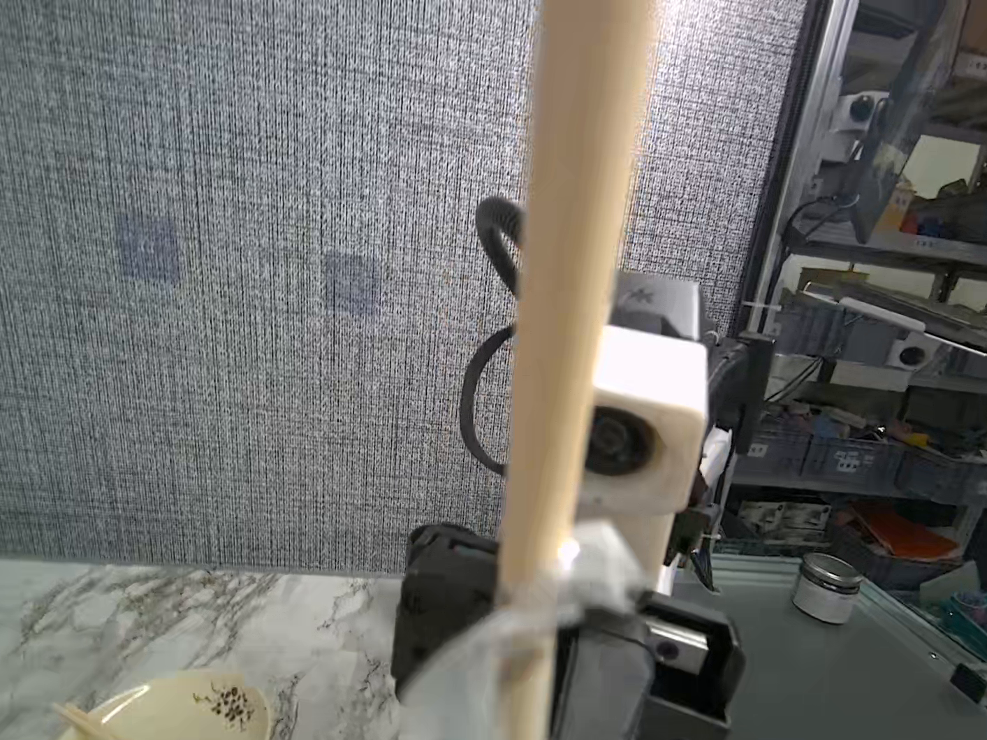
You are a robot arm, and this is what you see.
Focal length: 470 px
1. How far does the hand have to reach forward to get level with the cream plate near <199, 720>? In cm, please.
17.0 cm.
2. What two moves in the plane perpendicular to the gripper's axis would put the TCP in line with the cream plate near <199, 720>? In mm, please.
Go 224 mm to the left and 272 mm down.
